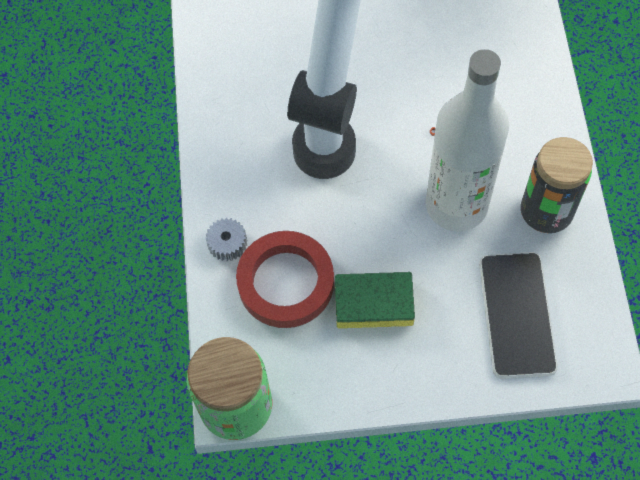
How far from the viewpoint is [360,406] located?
121.7 cm

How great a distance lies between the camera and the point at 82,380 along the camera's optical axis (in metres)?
2.197

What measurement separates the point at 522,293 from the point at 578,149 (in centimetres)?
17.9

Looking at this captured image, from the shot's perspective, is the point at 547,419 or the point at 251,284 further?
the point at 547,419

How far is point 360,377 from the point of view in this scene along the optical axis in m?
1.231

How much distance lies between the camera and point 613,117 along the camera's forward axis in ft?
7.932

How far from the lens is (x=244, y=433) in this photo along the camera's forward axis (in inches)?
46.50

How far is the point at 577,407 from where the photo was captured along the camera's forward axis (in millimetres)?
1212

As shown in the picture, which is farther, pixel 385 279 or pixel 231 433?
pixel 385 279

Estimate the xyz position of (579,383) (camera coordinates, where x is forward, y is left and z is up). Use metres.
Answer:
(1.222, -0.290, -0.160)

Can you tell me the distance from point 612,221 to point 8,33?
143.4cm

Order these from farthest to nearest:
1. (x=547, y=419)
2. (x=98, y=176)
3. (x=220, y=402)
(x=98, y=176), (x=547, y=419), (x=220, y=402)

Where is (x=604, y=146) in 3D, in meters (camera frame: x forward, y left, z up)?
(2.388, -0.620, 0.204)

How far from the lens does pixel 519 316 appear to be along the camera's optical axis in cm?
124.8

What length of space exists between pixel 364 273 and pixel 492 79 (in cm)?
30.5

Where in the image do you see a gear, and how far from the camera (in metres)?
[223,233], 1.291 metres

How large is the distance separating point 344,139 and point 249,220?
15.0cm

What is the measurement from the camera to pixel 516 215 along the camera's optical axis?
4.296 ft

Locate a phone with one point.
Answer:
(517,316)
